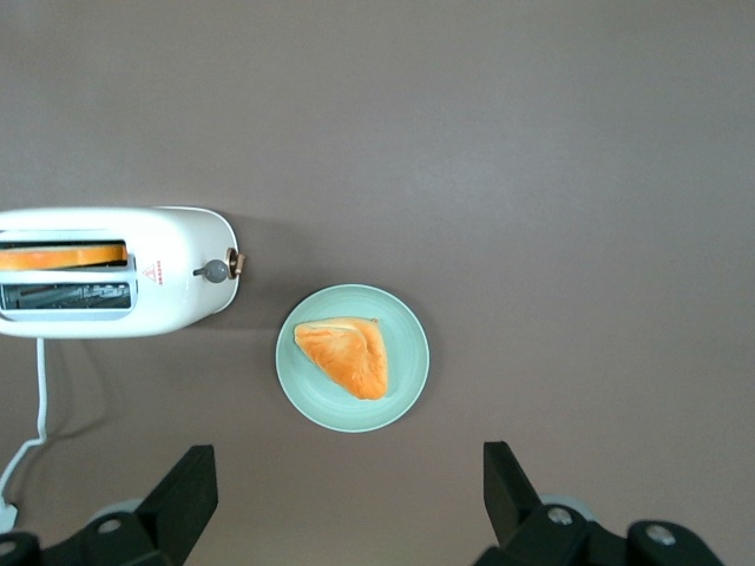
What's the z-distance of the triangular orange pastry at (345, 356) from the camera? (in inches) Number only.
22.1
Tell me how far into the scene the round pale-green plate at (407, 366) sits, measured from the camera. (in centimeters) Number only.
60.4
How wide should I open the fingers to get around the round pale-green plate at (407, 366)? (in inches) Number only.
7.9
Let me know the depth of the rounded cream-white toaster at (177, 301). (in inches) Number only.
17.4
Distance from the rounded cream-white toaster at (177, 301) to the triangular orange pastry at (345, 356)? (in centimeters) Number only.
20.8
